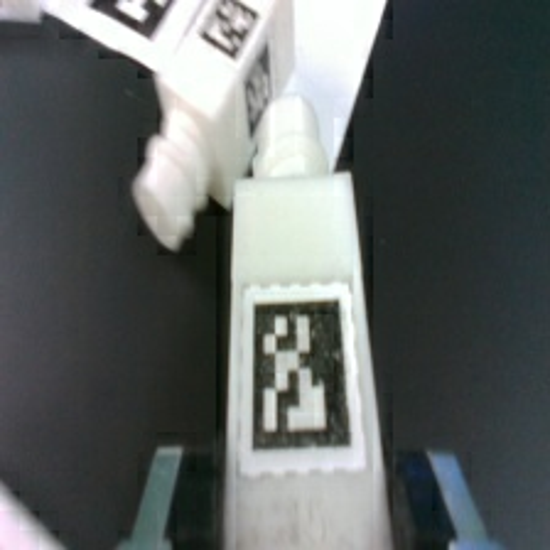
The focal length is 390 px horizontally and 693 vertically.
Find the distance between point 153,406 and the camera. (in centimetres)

Approximately 14.7cm.

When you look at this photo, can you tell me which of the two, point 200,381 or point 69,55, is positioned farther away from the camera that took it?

Point 69,55.

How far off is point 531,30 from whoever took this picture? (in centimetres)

Approximately 20.4cm.

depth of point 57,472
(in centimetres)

Approximately 14.1cm.

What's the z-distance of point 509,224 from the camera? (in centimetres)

Approximately 16.4cm.

